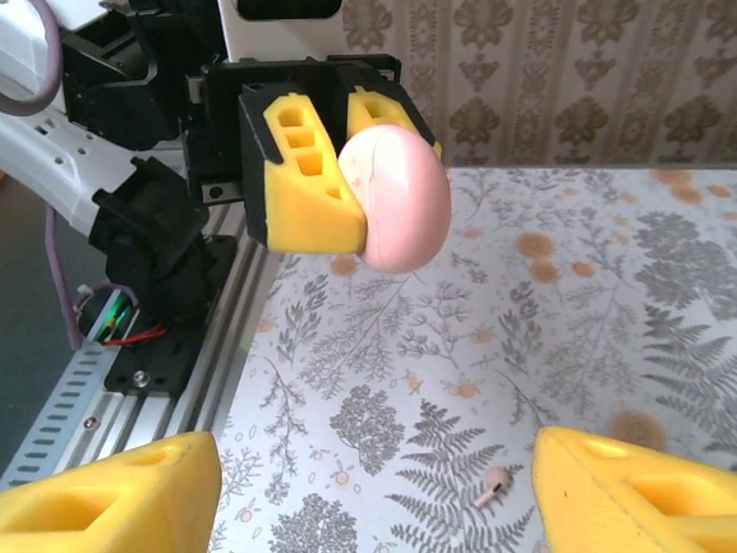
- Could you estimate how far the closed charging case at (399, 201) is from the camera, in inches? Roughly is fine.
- 6 in
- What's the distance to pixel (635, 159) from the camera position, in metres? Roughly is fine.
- 0.69 m
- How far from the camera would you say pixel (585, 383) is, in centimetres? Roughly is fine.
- 41 cm
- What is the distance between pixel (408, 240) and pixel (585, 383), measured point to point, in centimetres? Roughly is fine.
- 32 cm
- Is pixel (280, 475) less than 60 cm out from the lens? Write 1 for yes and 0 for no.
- 1
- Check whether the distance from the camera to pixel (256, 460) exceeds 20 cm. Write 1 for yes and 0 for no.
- 1
